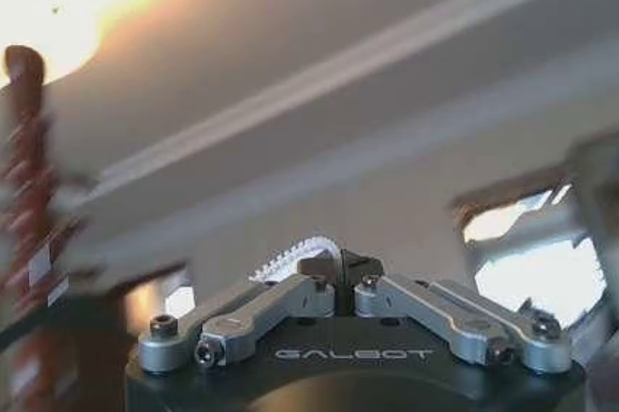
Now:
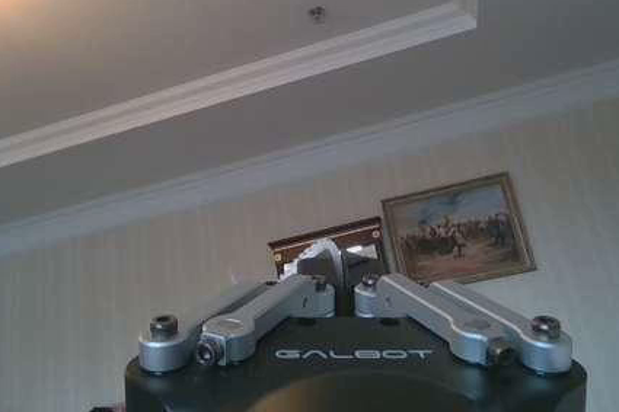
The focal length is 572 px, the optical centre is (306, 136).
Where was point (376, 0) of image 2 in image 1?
out of view
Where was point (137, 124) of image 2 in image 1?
[306, 97]
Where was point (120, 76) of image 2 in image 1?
[283, 53]
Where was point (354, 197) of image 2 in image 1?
[537, 144]
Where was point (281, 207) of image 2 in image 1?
[458, 162]
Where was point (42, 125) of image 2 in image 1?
[220, 110]
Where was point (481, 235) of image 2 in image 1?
out of view
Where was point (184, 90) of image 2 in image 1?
[346, 58]
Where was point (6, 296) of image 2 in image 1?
[211, 267]
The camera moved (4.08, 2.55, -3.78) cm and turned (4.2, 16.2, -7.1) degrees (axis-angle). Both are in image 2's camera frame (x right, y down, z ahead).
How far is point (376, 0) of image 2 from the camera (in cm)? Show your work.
In image 1: out of view, so can't triangulate
Depth ≈ 271.7 cm
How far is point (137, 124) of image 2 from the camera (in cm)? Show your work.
In image 1: (306, 97)
Lens distortion: small
Without the rotation = (306, 97) rotated by (-4.2, -16.2, 7.1) degrees = (143, 128)
Shift in x = 143 - 137 = 6 px, too small to triangulate
Depth ≈ 320.1 cm
